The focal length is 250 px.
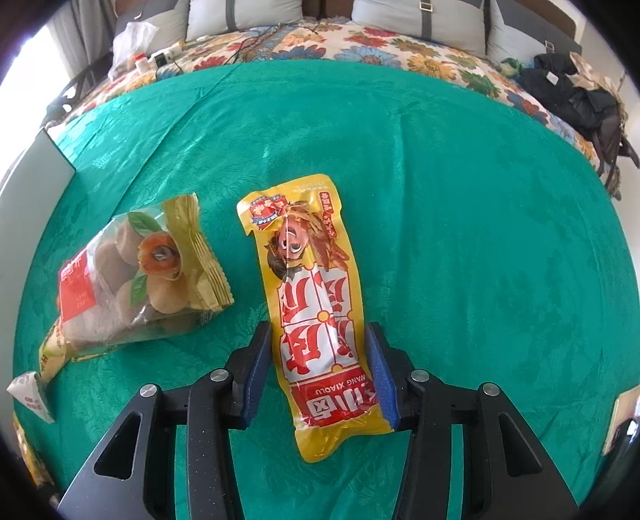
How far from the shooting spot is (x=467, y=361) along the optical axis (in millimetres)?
107

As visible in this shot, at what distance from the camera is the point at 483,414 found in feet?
0.17

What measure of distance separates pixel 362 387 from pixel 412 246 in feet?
0.27

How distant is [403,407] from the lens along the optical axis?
0.211 feet

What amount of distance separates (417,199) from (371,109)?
0.367 ft

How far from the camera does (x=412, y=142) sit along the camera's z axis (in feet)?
0.57

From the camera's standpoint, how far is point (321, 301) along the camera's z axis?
10.5cm

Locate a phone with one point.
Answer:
(618, 416)

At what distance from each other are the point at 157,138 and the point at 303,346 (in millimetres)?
252

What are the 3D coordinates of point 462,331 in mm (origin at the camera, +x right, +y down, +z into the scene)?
(80, 37, 114)

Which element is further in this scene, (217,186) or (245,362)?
(217,186)

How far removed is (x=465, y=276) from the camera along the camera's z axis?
0.415 ft

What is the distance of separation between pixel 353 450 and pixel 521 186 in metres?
0.24

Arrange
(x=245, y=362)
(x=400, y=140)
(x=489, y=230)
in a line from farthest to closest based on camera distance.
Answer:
1. (x=400, y=140)
2. (x=489, y=230)
3. (x=245, y=362)

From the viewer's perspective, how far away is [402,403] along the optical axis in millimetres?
65

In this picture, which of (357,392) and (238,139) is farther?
(238,139)

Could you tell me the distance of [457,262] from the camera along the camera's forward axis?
13.0cm

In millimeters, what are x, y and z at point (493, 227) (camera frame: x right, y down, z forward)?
(125, -26, 140)
